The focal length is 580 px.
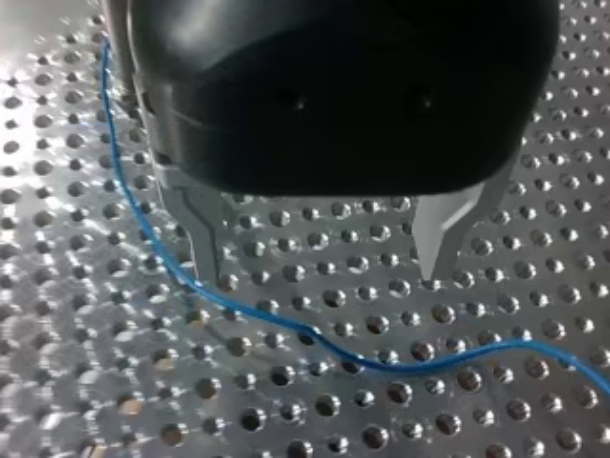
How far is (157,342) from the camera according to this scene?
22.0 cm

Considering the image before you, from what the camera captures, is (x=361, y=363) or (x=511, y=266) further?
(x=511, y=266)

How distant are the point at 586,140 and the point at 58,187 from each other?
256mm

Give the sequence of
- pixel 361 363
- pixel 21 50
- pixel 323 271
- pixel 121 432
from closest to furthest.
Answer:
pixel 121 432, pixel 361 363, pixel 323 271, pixel 21 50

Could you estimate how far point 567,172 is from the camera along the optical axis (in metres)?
0.288

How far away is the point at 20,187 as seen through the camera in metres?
0.251

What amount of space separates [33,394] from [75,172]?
0.331 feet

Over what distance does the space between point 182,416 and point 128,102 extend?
157 millimetres

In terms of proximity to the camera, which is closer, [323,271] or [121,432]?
[121,432]

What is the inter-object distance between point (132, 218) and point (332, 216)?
3.46 inches

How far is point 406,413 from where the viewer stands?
21.6cm

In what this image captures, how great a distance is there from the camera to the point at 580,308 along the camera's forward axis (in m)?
0.248

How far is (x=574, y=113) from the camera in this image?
311 millimetres

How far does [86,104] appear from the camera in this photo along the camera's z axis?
28.1 cm

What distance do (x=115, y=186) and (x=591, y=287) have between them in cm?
21.4

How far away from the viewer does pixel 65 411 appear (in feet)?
0.666

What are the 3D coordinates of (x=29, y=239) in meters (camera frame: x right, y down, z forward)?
(-0.115, 0.004, 0.238)

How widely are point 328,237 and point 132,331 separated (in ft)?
0.299

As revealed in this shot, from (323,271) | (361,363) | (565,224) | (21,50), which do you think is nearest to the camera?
(361,363)

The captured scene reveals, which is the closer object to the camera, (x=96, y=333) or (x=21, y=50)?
(x=96, y=333)

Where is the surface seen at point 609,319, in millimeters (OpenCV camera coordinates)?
(126, 38, 247)

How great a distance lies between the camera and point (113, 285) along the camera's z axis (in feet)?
0.758

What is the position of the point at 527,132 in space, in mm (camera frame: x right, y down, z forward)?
(112, -48, 300)
